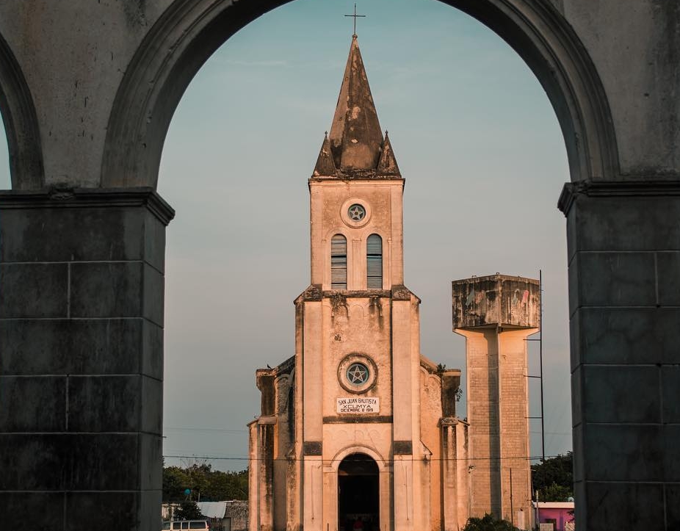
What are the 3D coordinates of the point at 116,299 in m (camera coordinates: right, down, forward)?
(-1.35, 0.20, 7.08)

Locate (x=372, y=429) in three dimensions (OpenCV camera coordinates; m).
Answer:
(1.12, 5.63, 40.16)

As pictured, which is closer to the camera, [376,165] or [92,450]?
[92,450]

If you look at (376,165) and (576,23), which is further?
(376,165)

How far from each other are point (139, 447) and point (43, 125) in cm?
204

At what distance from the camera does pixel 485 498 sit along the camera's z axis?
177ft

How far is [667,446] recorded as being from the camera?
22.1 ft

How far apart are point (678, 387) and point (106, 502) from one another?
342 centimetres

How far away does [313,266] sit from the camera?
40.8 metres

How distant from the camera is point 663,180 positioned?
6.89 m

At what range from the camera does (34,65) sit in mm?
7200

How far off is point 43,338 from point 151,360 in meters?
0.66

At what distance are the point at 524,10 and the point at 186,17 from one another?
6.82 feet

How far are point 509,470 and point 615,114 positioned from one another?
48835 millimetres

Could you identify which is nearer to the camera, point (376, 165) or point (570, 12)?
point (570, 12)

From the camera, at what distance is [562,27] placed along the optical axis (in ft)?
23.2

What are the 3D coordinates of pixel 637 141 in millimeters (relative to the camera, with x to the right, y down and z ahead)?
(1775, -742, 6980)

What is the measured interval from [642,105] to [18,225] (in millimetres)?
3843

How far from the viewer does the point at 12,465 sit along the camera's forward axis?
695 cm

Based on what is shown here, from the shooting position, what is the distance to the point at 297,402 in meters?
40.3

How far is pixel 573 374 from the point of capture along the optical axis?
7.25 meters
